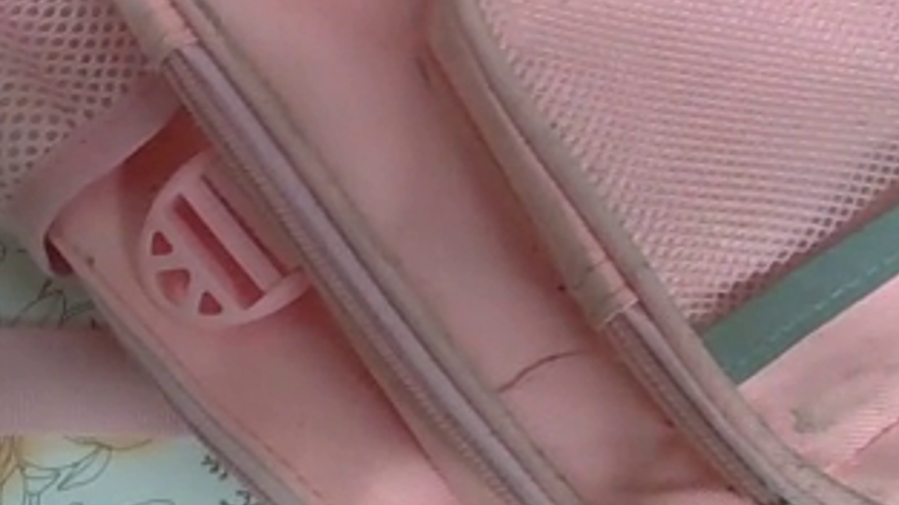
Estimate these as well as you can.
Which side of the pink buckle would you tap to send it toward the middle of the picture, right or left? left
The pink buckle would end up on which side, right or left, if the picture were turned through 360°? left
